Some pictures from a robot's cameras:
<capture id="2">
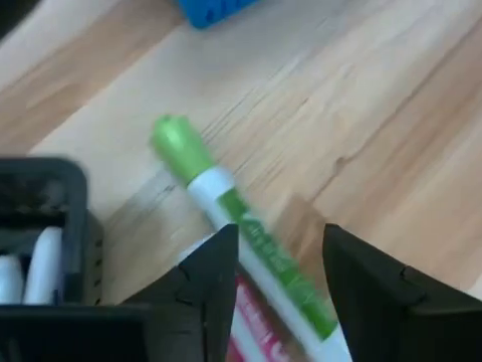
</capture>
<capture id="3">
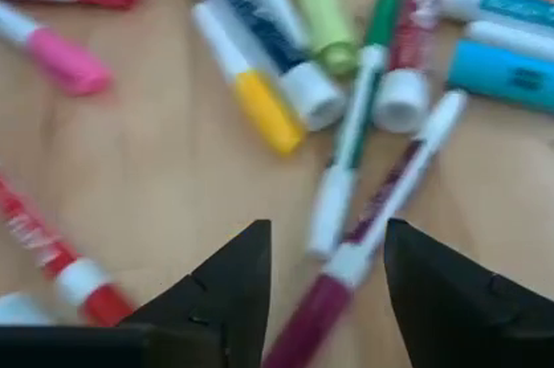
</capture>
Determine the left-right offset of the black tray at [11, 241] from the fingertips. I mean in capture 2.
Left: 10 cm
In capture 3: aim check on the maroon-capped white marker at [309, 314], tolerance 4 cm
Yep
